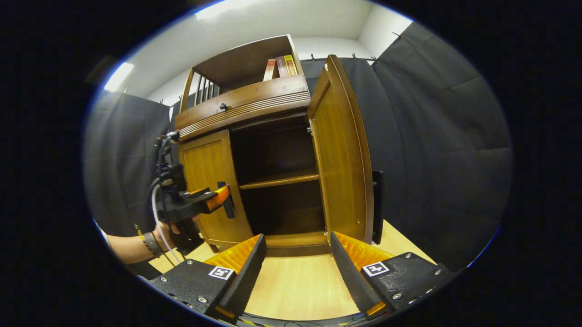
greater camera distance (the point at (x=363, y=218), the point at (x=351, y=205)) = the point at (x=351, y=205)
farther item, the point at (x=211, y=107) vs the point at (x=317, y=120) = the point at (x=211, y=107)
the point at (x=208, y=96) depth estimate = 762 mm
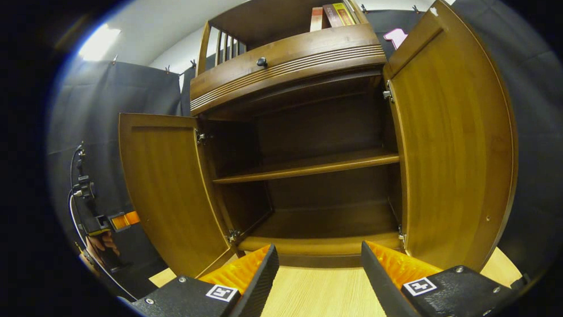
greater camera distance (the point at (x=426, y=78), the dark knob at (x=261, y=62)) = the dark knob at (x=261, y=62)
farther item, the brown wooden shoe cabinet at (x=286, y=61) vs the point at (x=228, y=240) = the point at (x=228, y=240)
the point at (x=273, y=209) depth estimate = 908 mm
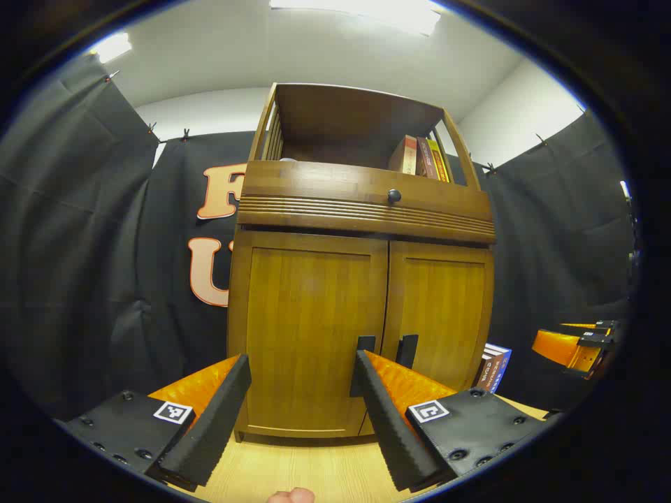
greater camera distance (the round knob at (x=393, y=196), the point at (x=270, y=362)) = the round knob at (x=393, y=196)
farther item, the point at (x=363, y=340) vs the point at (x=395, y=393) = the point at (x=363, y=340)
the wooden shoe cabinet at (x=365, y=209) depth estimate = 411 mm
